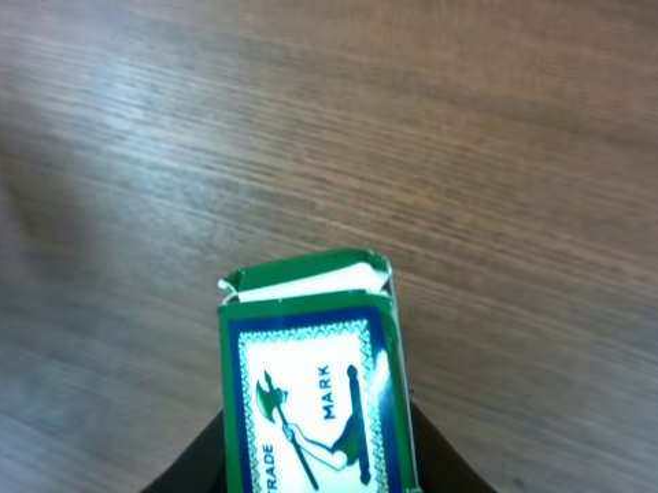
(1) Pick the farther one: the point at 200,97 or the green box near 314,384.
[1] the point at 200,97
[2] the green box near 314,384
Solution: 1
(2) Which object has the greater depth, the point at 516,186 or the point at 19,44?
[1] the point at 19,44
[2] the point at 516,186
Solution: 1
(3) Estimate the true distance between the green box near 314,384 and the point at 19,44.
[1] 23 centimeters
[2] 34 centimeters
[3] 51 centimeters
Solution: 1
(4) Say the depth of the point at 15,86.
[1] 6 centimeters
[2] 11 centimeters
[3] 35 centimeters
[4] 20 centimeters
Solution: 4
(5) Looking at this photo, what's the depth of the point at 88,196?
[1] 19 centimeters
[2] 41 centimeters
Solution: 1
